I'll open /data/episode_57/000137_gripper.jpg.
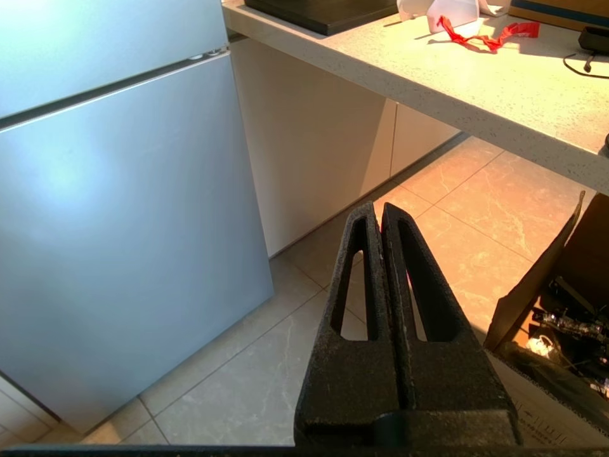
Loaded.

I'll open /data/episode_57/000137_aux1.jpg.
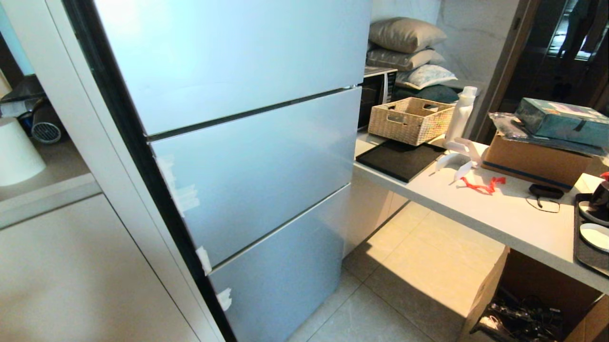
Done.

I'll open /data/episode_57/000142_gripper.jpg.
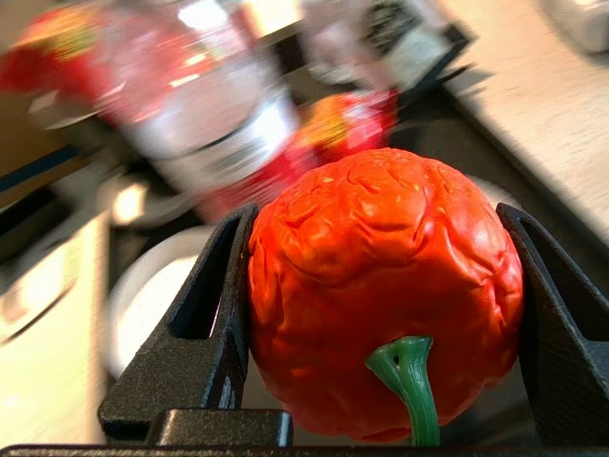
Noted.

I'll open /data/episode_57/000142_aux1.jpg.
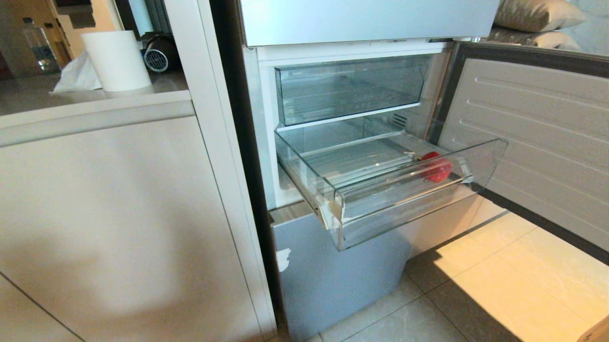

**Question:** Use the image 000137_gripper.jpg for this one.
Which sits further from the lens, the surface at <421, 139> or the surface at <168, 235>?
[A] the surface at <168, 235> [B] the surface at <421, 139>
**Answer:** B

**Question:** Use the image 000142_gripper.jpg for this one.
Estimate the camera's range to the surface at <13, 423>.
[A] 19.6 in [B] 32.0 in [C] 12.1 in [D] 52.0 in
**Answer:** C

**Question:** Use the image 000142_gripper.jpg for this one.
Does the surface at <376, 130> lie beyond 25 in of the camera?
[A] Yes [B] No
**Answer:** B

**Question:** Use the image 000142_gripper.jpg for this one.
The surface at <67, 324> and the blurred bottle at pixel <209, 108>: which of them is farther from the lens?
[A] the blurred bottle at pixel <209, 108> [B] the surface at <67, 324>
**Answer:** B

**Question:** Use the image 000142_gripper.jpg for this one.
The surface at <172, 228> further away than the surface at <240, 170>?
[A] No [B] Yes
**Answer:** B

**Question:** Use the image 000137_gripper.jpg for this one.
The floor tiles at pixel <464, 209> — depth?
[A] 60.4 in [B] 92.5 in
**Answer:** A

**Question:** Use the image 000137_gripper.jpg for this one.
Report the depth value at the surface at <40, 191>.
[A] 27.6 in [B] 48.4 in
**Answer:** A

